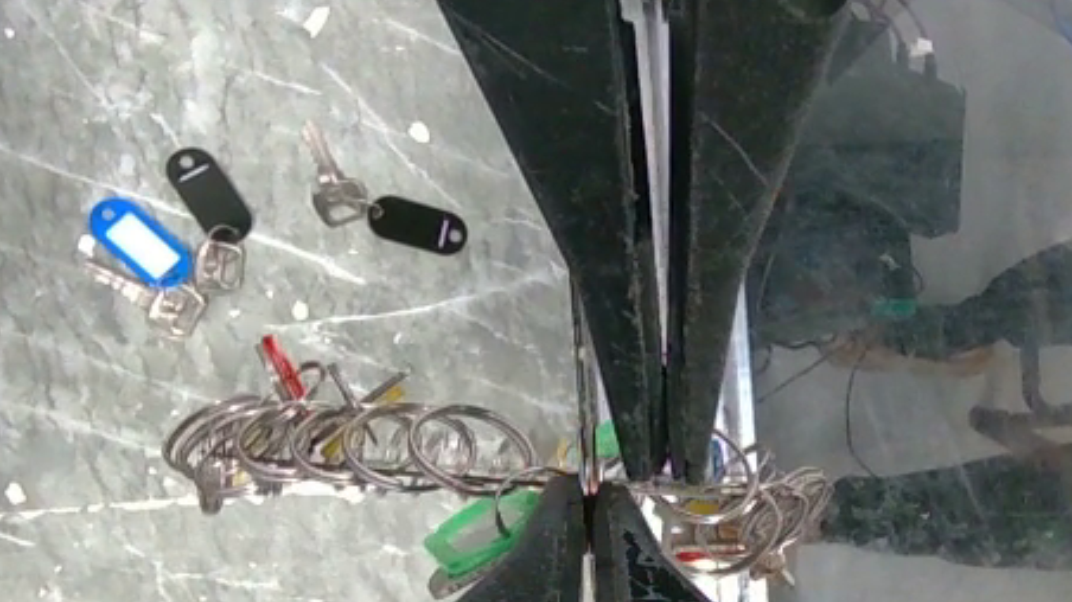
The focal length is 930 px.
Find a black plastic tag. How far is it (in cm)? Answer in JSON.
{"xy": [402, 221], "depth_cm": 45.1}
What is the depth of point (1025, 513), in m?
0.583
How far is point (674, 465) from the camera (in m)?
0.141
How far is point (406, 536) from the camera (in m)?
0.444
